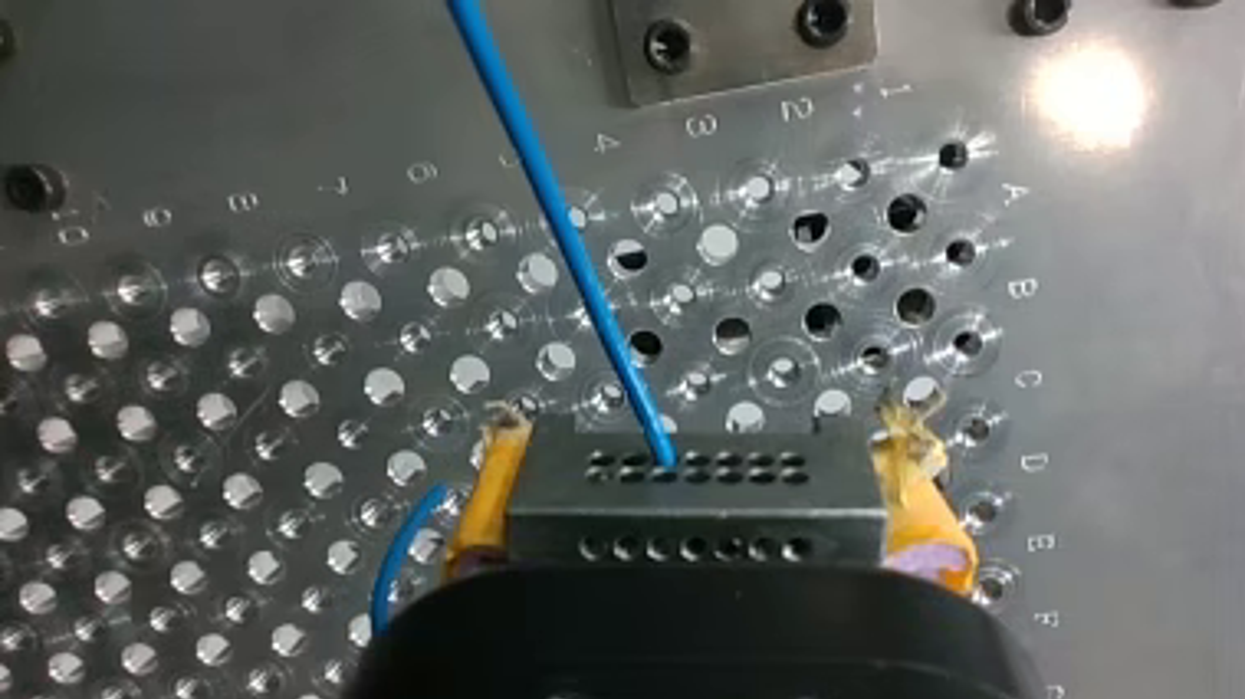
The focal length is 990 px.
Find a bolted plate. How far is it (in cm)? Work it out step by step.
Position in the image: (740, 41)
Endpoints: (612, 54), (875, 54)
Size in pixels = 875 - 612 = 263 px
Actual size ≈ 5.4 cm
Distance = focal length · actual size / size in pixels = 990 · 5.4 / 263 = 20.3 cm
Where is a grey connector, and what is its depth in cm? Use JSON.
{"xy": [691, 490], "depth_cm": 10.8}
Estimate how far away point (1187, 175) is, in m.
0.221
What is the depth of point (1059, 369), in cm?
23.7
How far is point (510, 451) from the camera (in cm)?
11.9
